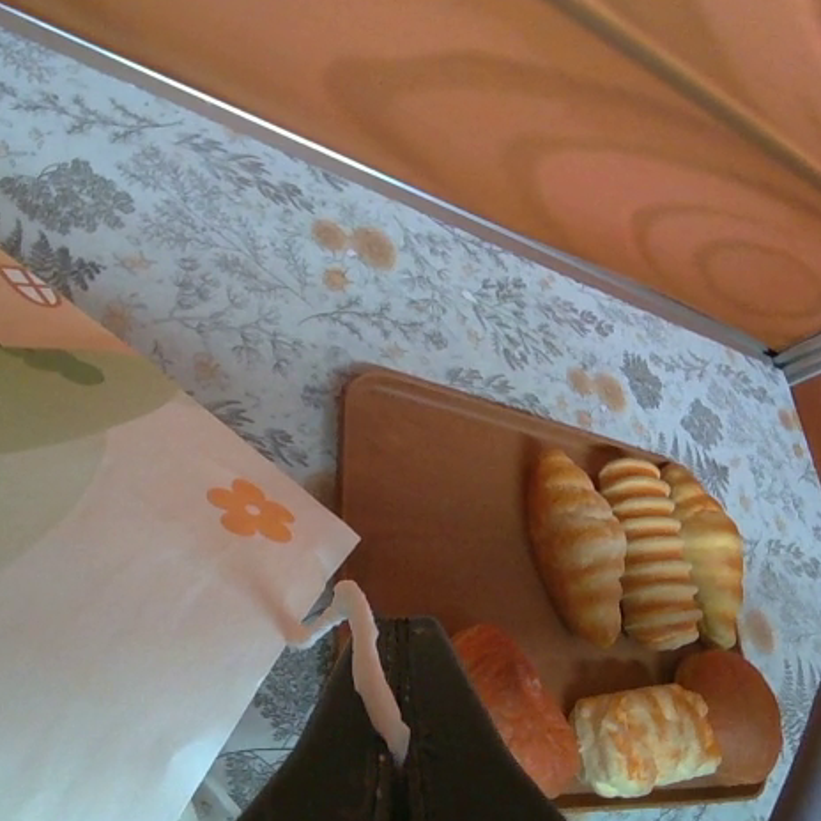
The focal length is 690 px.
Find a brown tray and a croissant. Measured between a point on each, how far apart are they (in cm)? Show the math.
Brown tray: pixel (436, 460), depth ≈ 48.1 cm
Croissant: pixel (577, 535), depth ≈ 47.2 cm
Difference in the image plane ≈ 10.9 cm
Depth difference = 48.1 - 47.2 = 0.9 cm
Straight-line distance = √(difference in the image plane² + depth difference²) = √(10.9² + 0.9²) = 10.9 cm
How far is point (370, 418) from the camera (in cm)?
46.5
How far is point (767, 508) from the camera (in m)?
0.702
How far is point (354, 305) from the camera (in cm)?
50.5
